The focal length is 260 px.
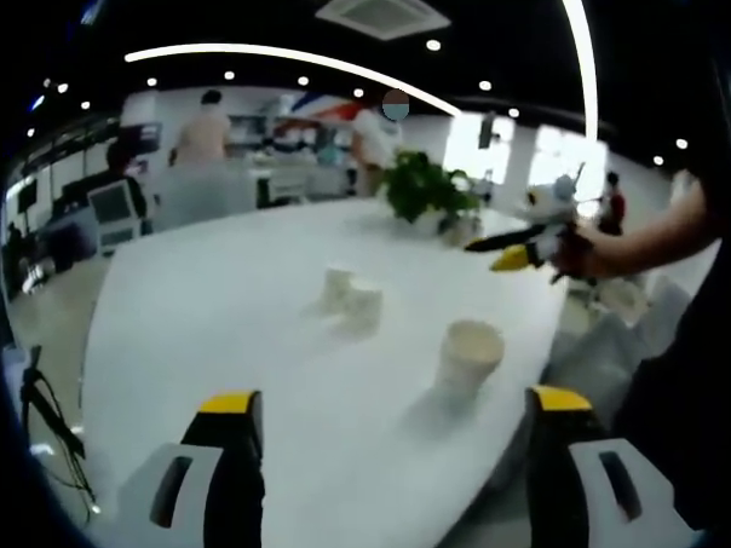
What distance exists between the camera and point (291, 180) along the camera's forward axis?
272.4 cm

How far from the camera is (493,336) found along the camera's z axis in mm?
273

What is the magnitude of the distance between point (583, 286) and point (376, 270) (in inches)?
122.18

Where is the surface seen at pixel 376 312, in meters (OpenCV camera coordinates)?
(0.018, 0.061, 0.405)

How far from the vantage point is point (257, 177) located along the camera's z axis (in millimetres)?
2551

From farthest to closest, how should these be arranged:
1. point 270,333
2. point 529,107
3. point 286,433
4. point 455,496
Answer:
point 529,107, point 270,333, point 286,433, point 455,496

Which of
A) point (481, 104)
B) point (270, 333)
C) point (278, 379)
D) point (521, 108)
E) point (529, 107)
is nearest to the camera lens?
point (278, 379)

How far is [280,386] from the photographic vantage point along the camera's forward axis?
30.4 centimetres

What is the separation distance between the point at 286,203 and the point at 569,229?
9.507ft

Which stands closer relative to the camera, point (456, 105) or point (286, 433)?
point (286, 433)

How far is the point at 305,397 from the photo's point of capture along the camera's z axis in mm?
294

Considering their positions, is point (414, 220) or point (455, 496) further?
point (414, 220)

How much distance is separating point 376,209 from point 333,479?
1.21 meters

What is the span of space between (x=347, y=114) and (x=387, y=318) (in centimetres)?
606.3

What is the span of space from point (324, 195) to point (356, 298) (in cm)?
253.2

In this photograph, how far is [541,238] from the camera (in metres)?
0.26

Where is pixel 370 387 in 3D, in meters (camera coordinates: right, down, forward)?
(0.005, 0.150, 0.318)

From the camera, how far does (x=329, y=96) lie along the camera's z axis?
4.74 m

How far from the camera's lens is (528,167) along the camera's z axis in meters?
4.13

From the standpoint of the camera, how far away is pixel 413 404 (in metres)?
0.30

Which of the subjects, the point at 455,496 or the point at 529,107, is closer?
the point at 455,496

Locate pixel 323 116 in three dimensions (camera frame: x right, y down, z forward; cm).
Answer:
(-98.4, -345.5, 486.9)

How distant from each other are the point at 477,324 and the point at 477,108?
610.6 cm
